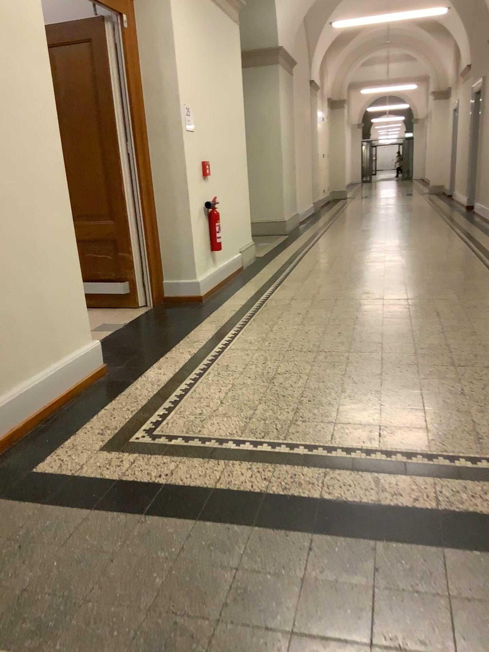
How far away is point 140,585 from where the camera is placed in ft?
5.17

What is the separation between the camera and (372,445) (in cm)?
229

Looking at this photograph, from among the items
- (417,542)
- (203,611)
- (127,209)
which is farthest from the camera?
(127,209)

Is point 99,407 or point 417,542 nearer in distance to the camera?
point 417,542

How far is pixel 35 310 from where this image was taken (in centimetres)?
274

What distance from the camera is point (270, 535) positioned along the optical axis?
5.80ft

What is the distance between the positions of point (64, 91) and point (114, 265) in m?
1.52

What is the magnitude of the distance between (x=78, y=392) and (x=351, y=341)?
1777 millimetres

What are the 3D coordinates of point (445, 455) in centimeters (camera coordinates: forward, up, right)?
(216, -55, 81)

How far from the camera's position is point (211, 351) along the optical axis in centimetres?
363

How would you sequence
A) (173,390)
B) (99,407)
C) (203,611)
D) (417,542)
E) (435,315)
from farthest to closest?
(435,315)
(173,390)
(99,407)
(417,542)
(203,611)

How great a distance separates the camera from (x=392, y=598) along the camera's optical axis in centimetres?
148

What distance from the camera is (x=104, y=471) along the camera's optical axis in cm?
221

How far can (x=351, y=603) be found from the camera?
1471 mm

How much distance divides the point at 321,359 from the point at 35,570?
2.09 metres

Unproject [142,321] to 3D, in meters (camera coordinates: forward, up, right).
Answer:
(4.53, -0.02, -0.85)

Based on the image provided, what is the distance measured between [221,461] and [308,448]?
374mm

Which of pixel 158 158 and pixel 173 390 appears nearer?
pixel 173 390

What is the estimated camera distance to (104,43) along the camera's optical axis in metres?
4.36

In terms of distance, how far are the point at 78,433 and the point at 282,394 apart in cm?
105

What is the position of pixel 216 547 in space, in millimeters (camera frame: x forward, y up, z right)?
(1720, -729, -86)

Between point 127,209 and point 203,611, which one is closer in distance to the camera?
point 203,611

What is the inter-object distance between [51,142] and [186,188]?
2.07 m
